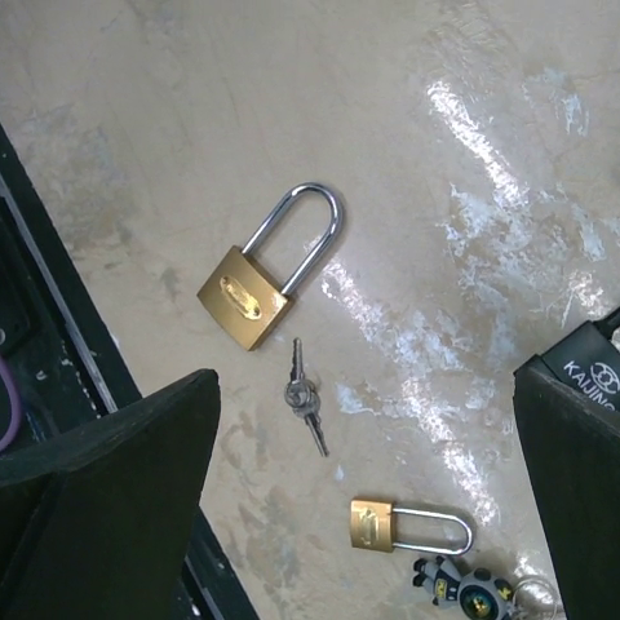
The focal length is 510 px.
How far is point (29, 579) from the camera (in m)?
0.067
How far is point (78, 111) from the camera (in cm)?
40.4
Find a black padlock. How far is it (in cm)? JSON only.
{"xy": [584, 361], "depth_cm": 25.1}
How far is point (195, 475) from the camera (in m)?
0.129
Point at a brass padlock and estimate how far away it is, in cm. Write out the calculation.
Position in the image: (243, 297)
Endpoints: (222, 327), (328, 189)
Span in pixels = √((328 - 222)² + (327 - 189)²) = 174 px
Physical span ≈ 11.3 cm
Depth = focal length · physical span / span in pixels = 510 · 11.3 / 174 = 33.1 cm
